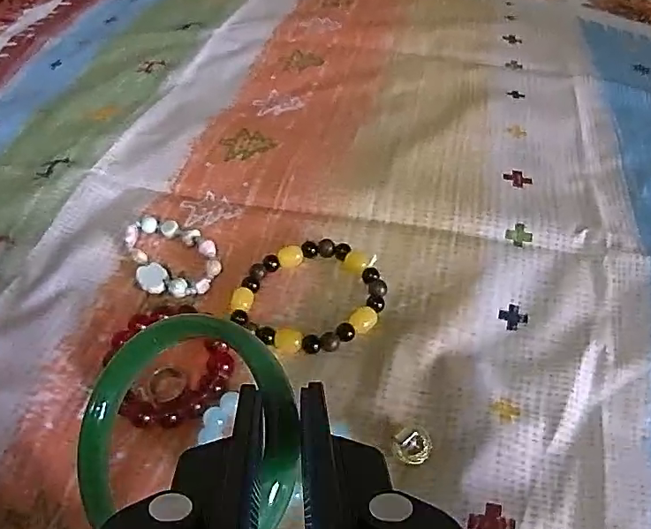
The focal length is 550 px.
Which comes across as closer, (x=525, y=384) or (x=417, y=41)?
(x=525, y=384)

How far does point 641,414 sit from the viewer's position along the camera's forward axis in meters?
0.234

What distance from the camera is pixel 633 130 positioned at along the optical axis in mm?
390

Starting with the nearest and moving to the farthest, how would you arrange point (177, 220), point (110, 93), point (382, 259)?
1. point (382, 259)
2. point (177, 220)
3. point (110, 93)

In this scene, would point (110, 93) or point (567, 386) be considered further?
point (110, 93)

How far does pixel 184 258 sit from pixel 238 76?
0.710 feet

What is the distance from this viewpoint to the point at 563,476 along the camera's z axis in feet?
0.710

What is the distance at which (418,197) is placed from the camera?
33.9 cm

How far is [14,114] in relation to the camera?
44.8 centimetres

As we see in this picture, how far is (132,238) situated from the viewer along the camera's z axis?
327 mm

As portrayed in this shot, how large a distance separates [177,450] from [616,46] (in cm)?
57.5

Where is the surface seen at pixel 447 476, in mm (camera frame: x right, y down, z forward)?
(54, 92, 221)

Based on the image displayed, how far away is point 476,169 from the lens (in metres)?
0.356

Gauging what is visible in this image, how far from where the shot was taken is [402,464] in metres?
0.227

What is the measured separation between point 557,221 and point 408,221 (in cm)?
9.7

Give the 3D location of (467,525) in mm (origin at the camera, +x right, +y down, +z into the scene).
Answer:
(61, 108, 203)

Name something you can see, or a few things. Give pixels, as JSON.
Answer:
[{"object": "green bangle", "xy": [193, 326]}, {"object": "ring", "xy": [169, 379]}]

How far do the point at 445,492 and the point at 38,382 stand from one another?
0.692 ft
